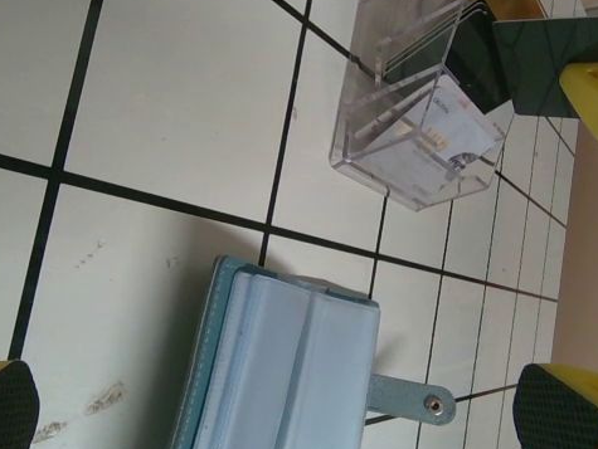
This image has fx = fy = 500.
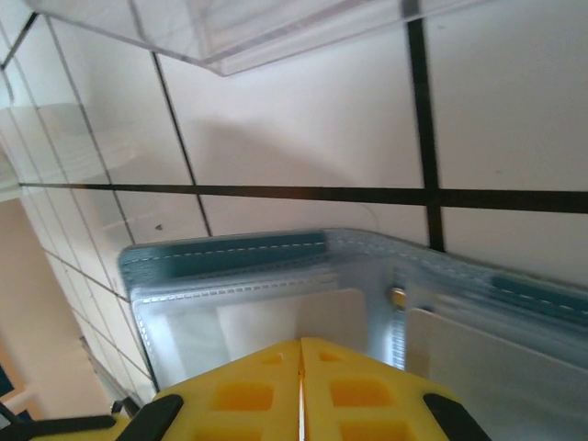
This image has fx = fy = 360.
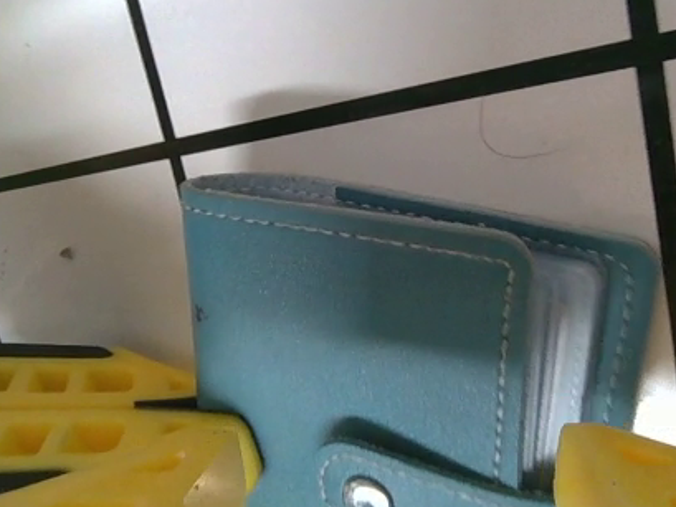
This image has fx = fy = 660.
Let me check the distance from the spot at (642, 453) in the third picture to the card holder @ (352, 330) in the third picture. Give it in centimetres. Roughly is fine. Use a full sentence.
Measured point to point, the spot at (642, 453) in the third picture and the card holder @ (352, 330) in the third picture are 5 cm apart.
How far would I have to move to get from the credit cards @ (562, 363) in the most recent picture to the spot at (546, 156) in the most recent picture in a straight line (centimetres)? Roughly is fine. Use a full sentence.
The credit cards @ (562, 363) in the most recent picture and the spot at (546, 156) in the most recent picture are 3 cm apart.
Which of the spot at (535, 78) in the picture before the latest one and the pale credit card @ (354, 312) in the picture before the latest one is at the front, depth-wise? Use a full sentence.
In the comparison between the spot at (535, 78) in the picture before the latest one and the pale credit card @ (354, 312) in the picture before the latest one, the closer to the camera is the spot at (535, 78) in the picture before the latest one.
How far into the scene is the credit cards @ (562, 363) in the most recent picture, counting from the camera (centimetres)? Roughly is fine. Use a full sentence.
The credit cards @ (562, 363) in the most recent picture sits 10 cm from the camera.
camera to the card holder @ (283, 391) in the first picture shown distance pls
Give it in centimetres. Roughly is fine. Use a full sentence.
The card holder @ (283, 391) in the first picture shown has a depth from the camera of 22 cm.
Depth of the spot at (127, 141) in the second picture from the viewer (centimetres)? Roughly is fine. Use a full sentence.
The depth of the spot at (127, 141) in the second picture is 18 cm.
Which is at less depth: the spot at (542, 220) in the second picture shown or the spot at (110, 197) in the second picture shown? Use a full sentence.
Between the spot at (542, 220) in the second picture shown and the spot at (110, 197) in the second picture shown, the lens is nearest to the spot at (542, 220) in the second picture shown.
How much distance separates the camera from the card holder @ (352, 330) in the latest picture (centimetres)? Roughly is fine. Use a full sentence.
From where the picture was taken, the card holder @ (352, 330) in the latest picture is about 11 cm away.
